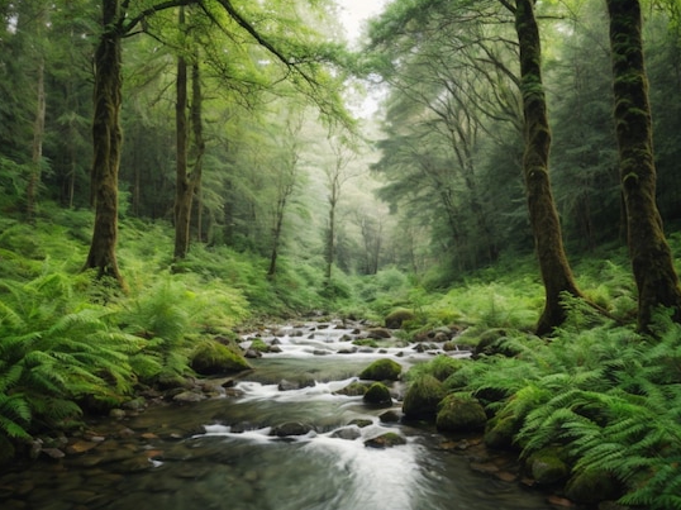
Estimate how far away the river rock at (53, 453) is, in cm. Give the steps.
Edges: (43, 453), (64, 453)
Actual span ≈ 23.1 cm
Span in pixels = 64 − 43 = 21 px
Focal length ≈ 400 px
Depth = focal length × actual span ÷ span in pixels = 400 × 23.1 ÷ 21 = 440.0 cm
